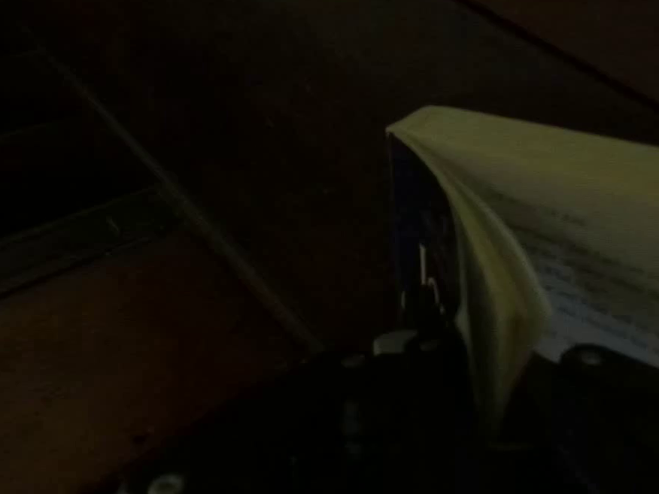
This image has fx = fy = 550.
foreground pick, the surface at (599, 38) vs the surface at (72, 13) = the surface at (599, 38)
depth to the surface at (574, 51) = 148 mm
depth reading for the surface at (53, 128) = 491 mm
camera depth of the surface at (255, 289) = 378 mm
